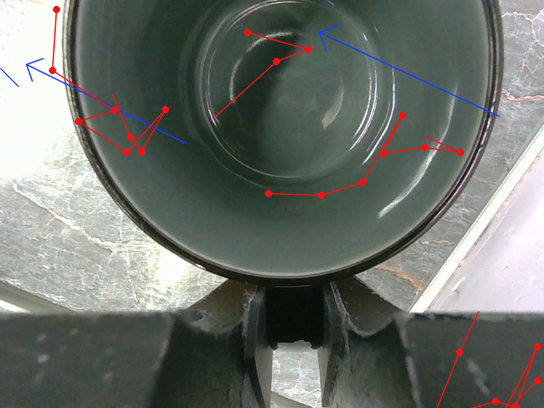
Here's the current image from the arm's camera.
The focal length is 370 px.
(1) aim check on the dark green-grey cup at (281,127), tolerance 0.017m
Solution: no
